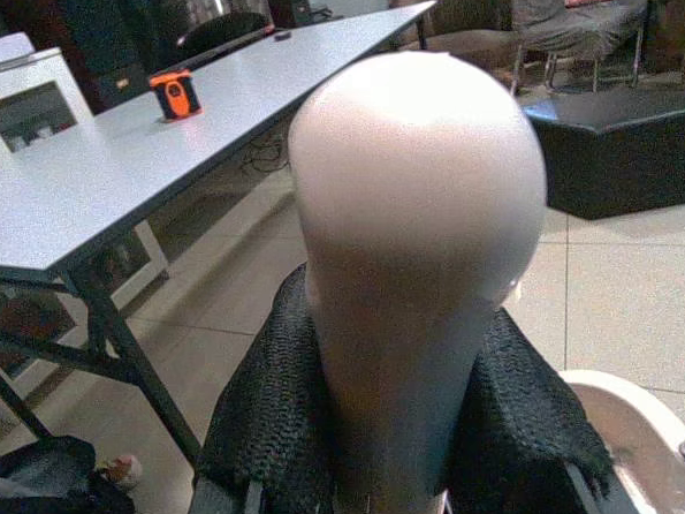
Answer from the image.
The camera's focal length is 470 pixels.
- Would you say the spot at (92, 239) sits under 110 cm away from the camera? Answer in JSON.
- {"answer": true}
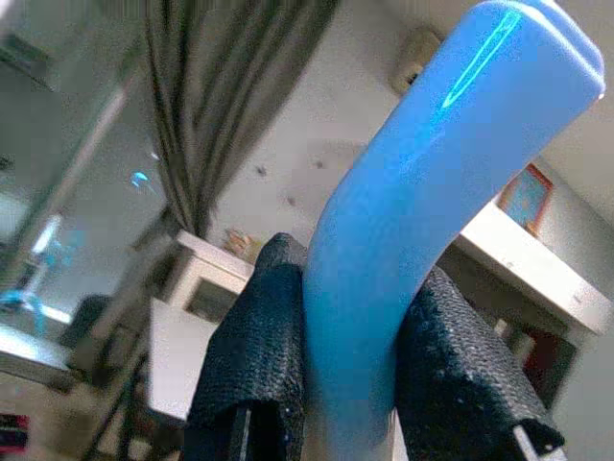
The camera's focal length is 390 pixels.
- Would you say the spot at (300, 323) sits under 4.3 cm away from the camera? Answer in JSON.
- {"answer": false}
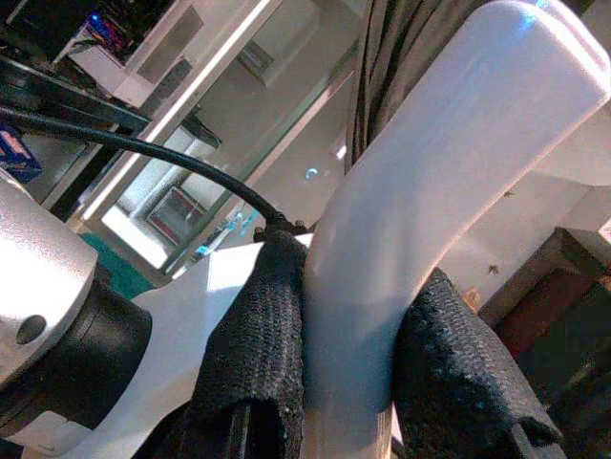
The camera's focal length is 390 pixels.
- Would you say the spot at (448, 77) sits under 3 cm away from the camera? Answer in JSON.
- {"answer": false}
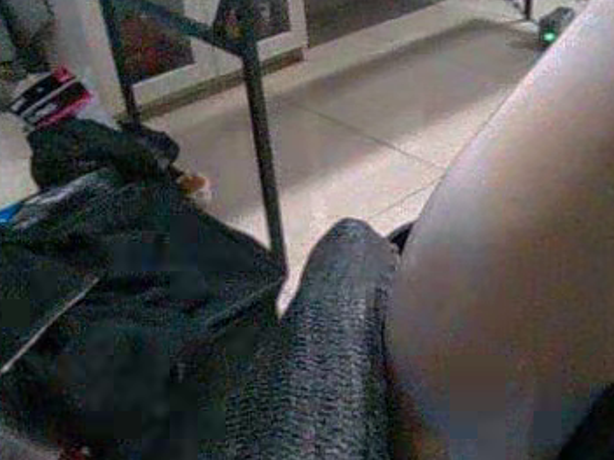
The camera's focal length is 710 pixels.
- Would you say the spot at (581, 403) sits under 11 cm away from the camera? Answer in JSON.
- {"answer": true}
